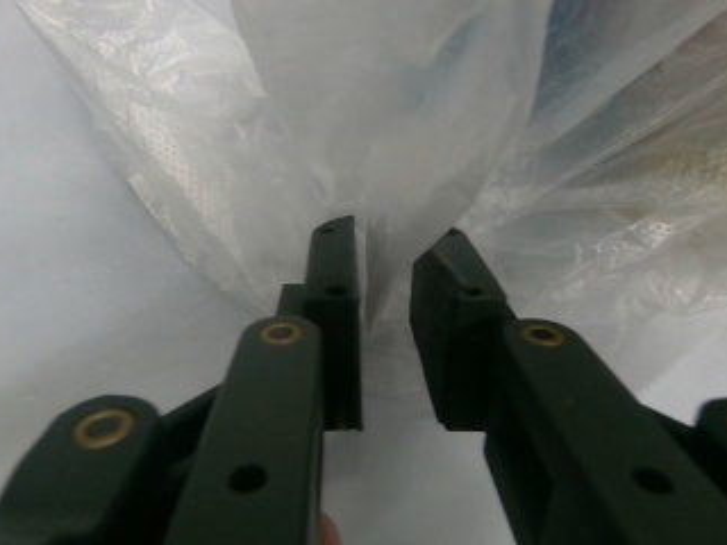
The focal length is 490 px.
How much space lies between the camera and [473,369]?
0.084 meters

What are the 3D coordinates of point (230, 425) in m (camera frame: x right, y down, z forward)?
(-0.015, 0.018, 0.056)

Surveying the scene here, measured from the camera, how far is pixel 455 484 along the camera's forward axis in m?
0.136

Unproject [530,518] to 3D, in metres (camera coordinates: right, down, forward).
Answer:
(0.023, 0.035, 0.070)

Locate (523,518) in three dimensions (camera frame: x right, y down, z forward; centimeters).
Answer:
(2.3, 3.6, 7.1)

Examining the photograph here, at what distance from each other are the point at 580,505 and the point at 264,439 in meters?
0.035

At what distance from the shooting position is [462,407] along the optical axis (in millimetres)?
85

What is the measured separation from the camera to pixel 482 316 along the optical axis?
3.25 inches

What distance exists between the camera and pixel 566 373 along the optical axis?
0.221 feet

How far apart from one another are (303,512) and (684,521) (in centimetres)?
3.6

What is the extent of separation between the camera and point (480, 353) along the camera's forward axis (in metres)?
0.084

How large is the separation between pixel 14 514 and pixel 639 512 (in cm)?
6.0

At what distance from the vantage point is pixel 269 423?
57 mm

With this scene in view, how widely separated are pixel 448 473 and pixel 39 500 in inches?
4.36

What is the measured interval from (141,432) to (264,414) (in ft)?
0.047

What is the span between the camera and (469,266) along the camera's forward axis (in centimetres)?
9.3

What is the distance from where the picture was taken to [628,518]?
0.047m
